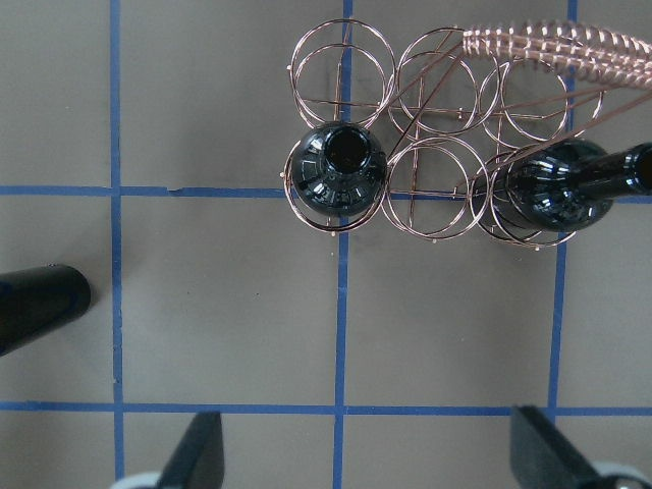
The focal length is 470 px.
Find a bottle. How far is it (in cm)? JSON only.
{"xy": [338, 163], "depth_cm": 25.0}
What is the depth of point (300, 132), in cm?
50.1
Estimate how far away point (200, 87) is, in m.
0.495
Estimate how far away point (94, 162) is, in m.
0.499
